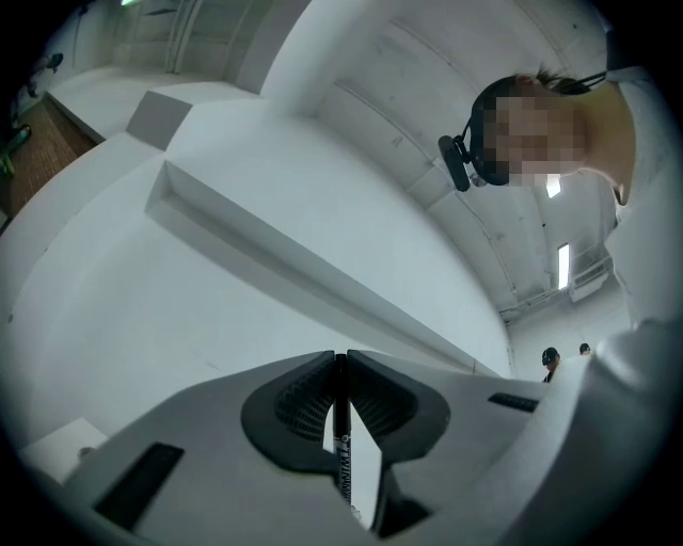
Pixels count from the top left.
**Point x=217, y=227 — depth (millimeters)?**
538 millimeters.

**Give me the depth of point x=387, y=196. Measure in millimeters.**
1246 millimeters.

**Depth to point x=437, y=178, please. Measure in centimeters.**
153.0 centimeters.

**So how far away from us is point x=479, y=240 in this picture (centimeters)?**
188.3 centimeters.

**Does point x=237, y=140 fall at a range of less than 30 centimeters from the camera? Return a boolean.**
False

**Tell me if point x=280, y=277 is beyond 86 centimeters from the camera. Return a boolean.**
False

